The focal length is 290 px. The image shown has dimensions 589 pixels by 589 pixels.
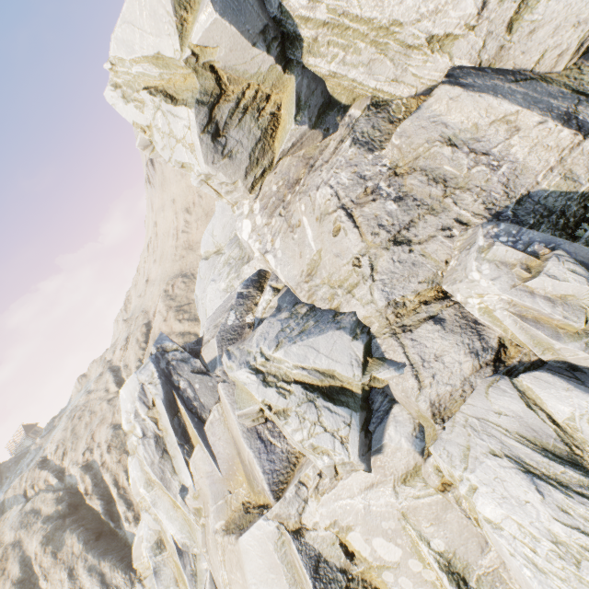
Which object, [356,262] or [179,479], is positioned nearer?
[356,262]

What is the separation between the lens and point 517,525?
6.62 m

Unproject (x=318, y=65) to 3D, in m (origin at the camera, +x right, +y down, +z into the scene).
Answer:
(0.89, -8.38, 10.80)

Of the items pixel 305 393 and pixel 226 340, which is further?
pixel 226 340

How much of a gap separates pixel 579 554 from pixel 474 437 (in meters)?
2.54

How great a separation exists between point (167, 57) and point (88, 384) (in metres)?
45.8

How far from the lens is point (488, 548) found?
25.1ft

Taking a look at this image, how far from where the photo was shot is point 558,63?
8.65m

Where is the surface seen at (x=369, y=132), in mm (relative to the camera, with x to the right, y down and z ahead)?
(2736, -5891, 10742)

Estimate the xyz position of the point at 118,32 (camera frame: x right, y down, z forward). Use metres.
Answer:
(-7.13, -10.60, 11.92)

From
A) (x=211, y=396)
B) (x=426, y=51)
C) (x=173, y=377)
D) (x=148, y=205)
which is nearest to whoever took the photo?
(x=426, y=51)

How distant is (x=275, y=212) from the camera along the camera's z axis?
13078 millimetres

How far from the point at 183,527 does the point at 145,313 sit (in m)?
28.6

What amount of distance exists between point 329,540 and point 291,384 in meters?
5.01

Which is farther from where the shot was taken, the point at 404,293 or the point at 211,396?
the point at 211,396

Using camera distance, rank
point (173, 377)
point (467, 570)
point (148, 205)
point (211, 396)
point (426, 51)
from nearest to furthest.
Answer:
point (467, 570)
point (426, 51)
point (211, 396)
point (173, 377)
point (148, 205)

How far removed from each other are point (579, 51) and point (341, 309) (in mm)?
10156

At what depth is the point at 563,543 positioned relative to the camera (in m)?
6.10

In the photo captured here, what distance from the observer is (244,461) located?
11.6 meters

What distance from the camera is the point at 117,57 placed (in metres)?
12.8

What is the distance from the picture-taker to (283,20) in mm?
10211

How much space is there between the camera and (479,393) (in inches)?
316

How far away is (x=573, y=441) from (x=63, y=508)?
3136 centimetres
